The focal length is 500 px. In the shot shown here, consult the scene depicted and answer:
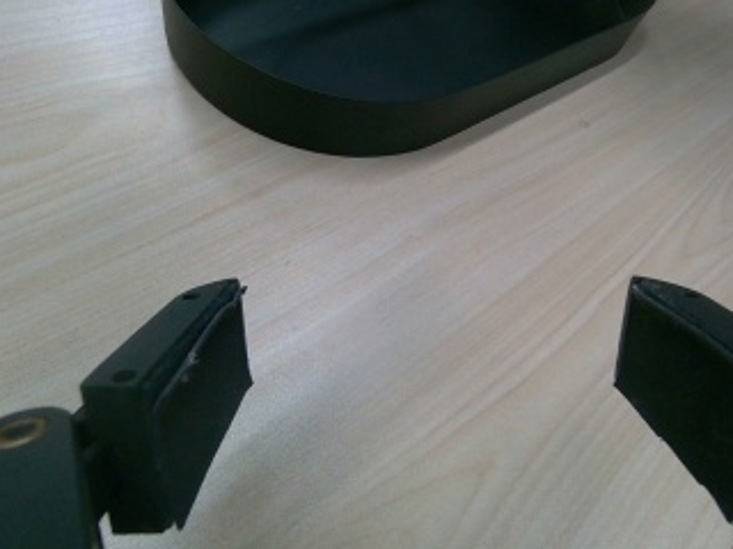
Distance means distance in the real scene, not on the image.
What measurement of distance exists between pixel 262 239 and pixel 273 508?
0.09 metres

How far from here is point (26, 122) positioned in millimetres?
178

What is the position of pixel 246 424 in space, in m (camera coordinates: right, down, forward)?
(-0.034, 0.043, 0.144)

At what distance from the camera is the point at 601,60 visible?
0.28 metres

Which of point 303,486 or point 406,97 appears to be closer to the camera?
point 303,486

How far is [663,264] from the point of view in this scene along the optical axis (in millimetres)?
211

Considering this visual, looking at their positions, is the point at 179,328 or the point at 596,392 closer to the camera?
the point at 179,328

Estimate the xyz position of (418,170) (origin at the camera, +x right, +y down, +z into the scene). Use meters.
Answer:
(0.022, -0.043, 0.207)

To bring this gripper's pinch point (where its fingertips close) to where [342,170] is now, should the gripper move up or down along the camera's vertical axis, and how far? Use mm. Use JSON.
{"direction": "up", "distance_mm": 49}

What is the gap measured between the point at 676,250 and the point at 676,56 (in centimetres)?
16.6

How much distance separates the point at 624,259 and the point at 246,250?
0.15 meters

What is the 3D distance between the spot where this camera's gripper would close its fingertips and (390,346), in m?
0.06

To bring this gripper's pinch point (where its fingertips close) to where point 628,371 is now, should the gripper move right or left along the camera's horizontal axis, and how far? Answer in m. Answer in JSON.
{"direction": "right", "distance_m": 0.035}

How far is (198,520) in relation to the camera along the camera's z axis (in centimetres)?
12.9

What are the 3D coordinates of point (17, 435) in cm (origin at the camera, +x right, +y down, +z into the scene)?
(-4.2, 2.0, 6.2)

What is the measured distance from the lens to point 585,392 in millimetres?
172

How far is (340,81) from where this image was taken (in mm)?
223

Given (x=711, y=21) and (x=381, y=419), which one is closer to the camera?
(x=381, y=419)

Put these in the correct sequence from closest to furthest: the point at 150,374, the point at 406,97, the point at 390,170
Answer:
the point at 150,374
the point at 390,170
the point at 406,97

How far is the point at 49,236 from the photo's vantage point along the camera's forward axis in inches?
6.28

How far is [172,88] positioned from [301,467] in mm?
154

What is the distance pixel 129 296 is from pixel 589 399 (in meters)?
0.16

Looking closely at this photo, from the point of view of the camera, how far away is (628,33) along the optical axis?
0.27m

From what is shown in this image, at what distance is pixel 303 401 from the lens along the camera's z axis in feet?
0.49

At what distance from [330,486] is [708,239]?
0.20 meters

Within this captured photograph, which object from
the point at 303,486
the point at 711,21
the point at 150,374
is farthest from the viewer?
the point at 711,21

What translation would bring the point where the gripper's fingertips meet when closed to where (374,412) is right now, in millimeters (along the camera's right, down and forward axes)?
(-11, 35, 40)
